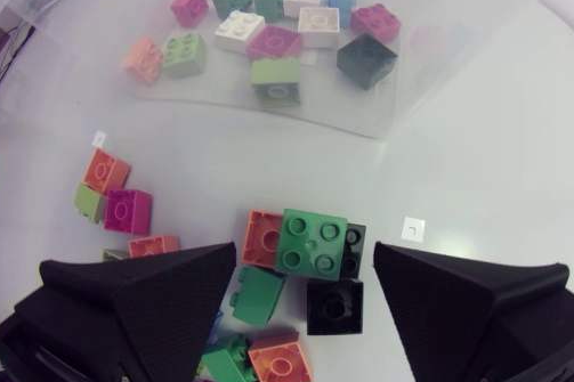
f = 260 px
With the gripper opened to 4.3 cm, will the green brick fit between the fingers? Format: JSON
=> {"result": true}
